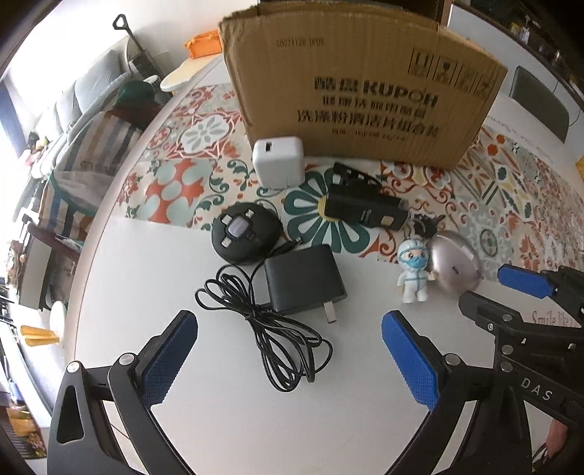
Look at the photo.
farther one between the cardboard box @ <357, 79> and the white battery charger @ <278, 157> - the white battery charger
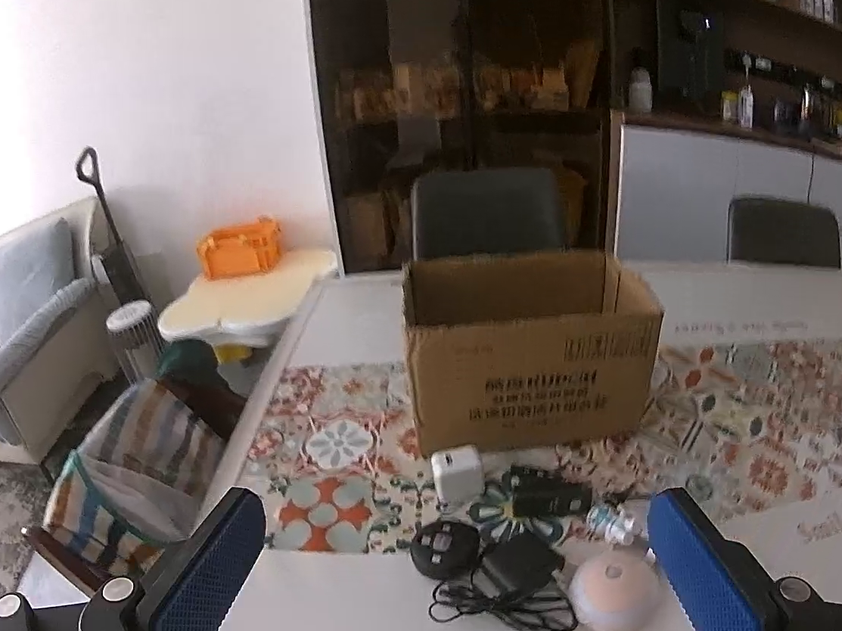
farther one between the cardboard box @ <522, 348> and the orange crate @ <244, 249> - the orange crate
